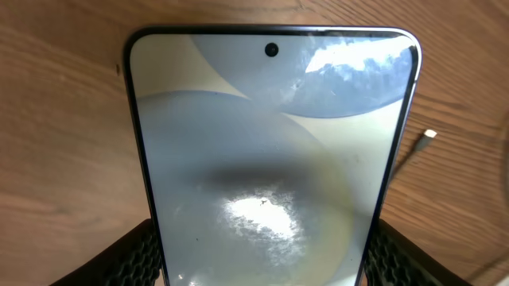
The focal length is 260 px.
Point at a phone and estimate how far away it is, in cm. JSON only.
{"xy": [269, 103], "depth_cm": 6.9}
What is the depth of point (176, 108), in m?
0.07
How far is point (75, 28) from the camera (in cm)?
21.4
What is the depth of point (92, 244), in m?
0.30
